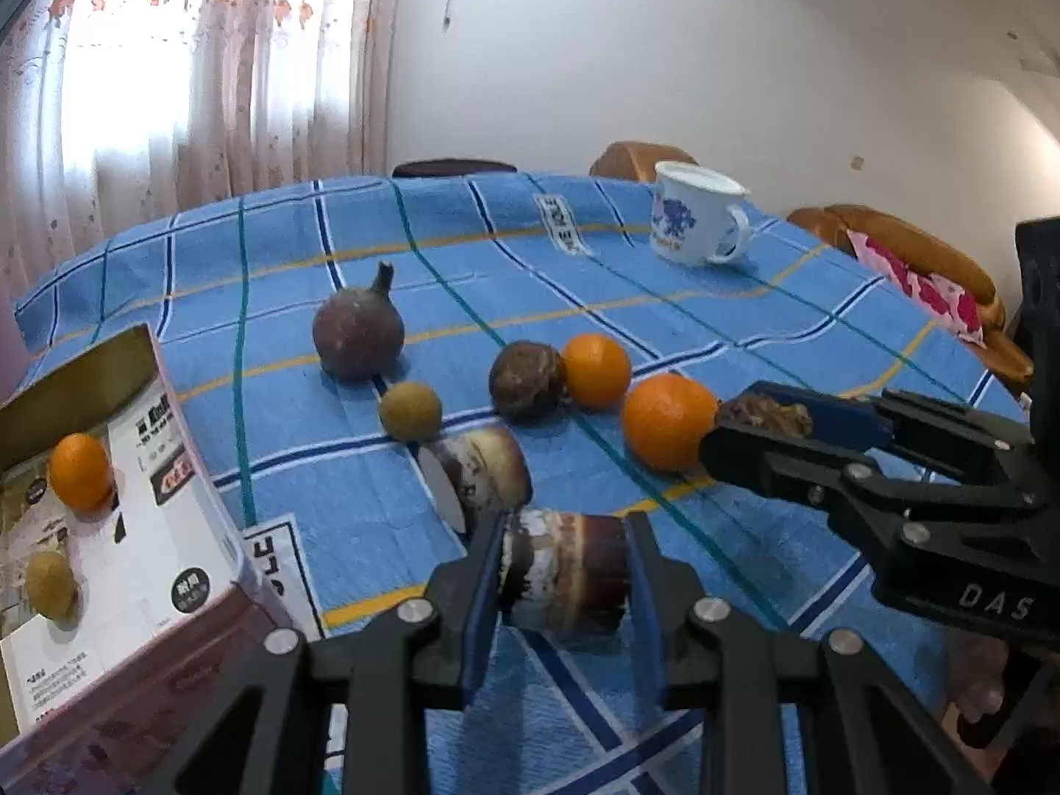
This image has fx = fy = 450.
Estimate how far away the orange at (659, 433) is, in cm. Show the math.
True size ≈ 4.0 cm
Opposite edges: (646, 464), (684, 378)
Size in pixels = √((684 − 646)² + (464 − 378)²) = 94 px
Distance = focal length × true size ÷ size in pixels = 450 × 4.0 ÷ 94 = 19.1 cm
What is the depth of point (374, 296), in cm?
20.6
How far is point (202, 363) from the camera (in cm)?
20.9
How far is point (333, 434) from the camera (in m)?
0.185
